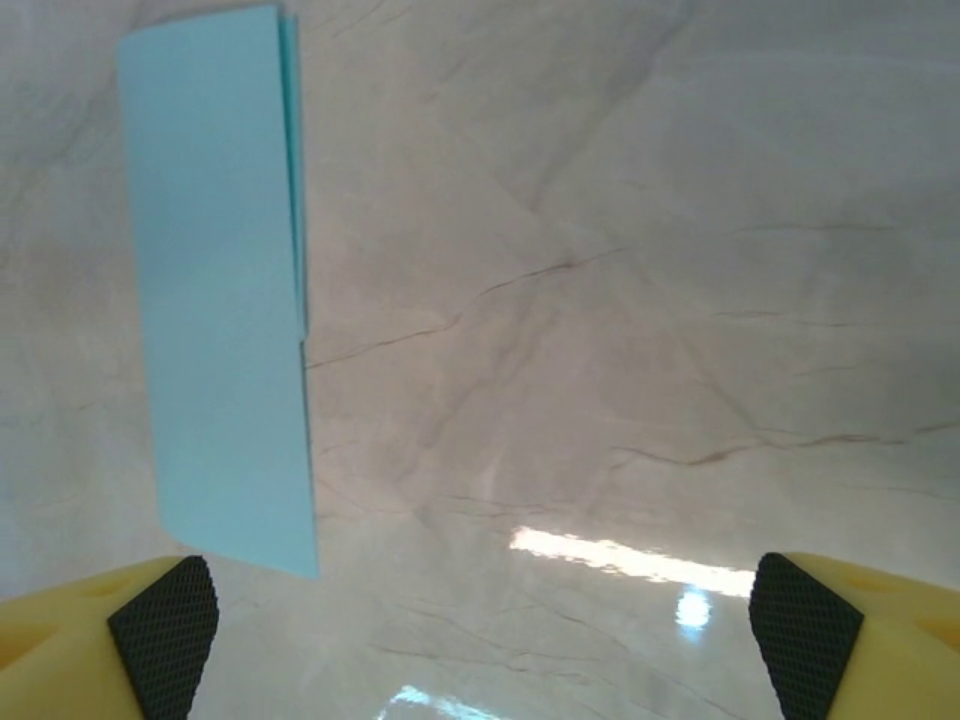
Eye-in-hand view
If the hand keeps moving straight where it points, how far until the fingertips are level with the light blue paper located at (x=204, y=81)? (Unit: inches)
6.2 inches

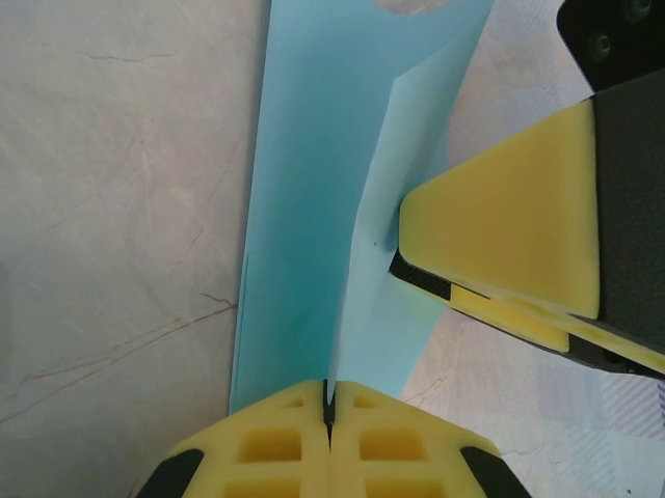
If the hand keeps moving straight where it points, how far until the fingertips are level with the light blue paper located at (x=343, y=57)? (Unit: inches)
2.8 inches

